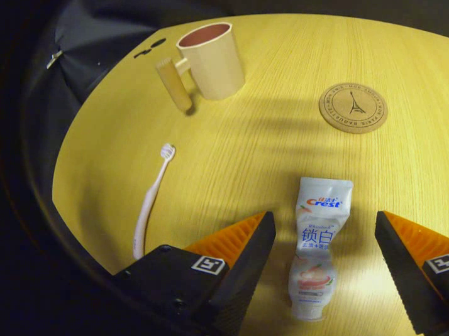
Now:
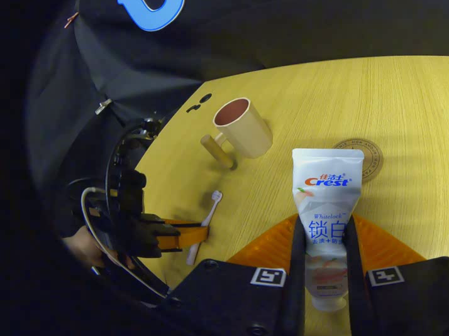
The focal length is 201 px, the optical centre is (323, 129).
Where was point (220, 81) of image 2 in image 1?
[177, 27]
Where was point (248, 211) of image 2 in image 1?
[213, 173]
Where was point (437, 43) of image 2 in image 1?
[426, 17]
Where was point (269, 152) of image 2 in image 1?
[240, 93]
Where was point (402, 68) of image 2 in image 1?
[387, 32]
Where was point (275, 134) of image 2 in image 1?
[248, 73]
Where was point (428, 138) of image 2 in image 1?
[427, 95]
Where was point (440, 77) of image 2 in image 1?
[426, 47]
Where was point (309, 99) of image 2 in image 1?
[288, 43]
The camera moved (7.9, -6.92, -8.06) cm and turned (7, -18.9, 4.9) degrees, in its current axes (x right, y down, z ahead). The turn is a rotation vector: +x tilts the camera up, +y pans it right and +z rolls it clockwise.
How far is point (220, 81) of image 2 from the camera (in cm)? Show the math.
In image 1: (177, 27)
Lens distortion: too large to triangulate
Depth ≈ 72.3 cm
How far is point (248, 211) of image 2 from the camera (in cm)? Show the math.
In image 1: (213, 173)
Lens distortion: too large to triangulate
Depth ≈ 30.0 cm
